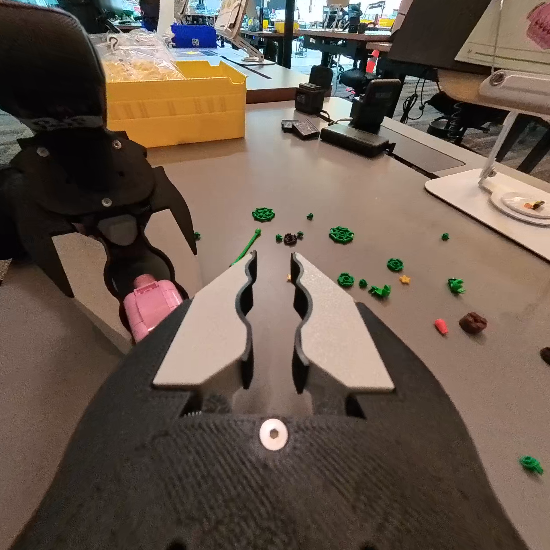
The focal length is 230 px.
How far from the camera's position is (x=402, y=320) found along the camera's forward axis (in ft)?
0.677

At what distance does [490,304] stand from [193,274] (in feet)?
0.896

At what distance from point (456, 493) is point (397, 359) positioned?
32 millimetres

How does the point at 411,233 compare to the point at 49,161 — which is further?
the point at 411,233

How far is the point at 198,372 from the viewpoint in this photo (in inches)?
2.61

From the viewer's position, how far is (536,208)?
1.020 feet

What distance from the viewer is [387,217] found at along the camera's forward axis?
0.312 metres

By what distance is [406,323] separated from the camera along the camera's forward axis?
20.5cm

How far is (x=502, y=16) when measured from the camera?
0.731 feet

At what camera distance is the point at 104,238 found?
7.10 inches

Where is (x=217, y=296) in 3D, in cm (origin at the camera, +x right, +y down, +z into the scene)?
(-2.4, 0.9, 9.6)

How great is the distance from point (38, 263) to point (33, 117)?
0.081m

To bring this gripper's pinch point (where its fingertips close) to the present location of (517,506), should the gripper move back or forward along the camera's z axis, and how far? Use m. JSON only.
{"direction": "back", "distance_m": 0.024}

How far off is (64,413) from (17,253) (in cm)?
19.1

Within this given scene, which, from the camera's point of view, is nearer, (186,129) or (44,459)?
(44,459)

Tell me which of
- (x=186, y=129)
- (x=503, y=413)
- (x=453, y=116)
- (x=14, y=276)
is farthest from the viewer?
(x=453, y=116)

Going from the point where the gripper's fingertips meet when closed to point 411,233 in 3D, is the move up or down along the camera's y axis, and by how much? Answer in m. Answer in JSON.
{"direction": "up", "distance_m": 0.037}

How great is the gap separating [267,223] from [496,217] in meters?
0.308

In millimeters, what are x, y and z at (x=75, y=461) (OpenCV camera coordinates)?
(-42, 39, 49)

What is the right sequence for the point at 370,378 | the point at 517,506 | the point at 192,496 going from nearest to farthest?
the point at 192,496
the point at 370,378
the point at 517,506

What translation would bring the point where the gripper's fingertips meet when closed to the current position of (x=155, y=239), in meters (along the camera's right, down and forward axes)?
(-0.089, -0.012, 0.019)

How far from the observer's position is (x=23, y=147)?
14.1 cm

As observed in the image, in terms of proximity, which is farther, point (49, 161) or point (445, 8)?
point (445, 8)

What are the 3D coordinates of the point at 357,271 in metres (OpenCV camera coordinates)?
(0.088, -0.004, 0.245)

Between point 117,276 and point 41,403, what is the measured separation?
0.375 feet

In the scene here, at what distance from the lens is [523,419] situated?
6.17 inches

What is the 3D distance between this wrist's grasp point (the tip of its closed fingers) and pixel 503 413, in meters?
0.192
